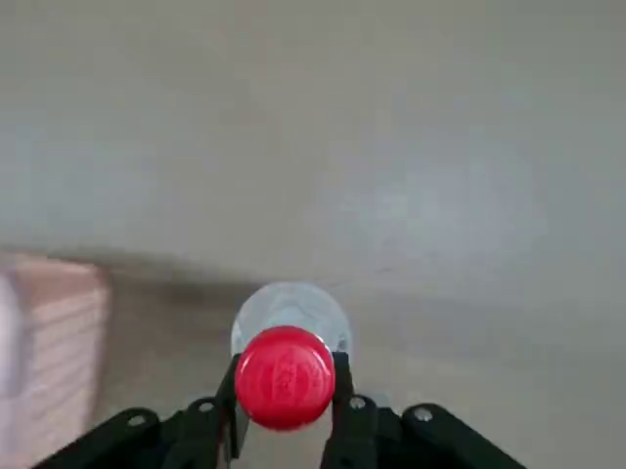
### How far off is the point at column 461, row 423 from the point at column 361, row 62? Answer in meters. Roughly is fine.
~0.44 meters

### Range to the point at column 583, row 258? Answer in meters. Roughly is fine.
~0.44 meters

### How much farther than the point at column 424, row 445 is the point at column 491, row 91 from the camera? Answer in meters. Roughly is fine.
~0.35 meters

### Estimate how far from the lens the point at column 361, row 62 is. Answer in meters. Roughly is fine.
~0.45 meters

### How far is the point at column 269, row 362 from me, looking through this camera? Answer in meters. Roughly is fine.
~0.12 meters

### Tell me if the point at column 296, row 102 is beyond 1 meter from the camera.
no

### i need the depth for the point at column 461, row 423
Answer in meters. Roughly is fine.
~0.10 meters

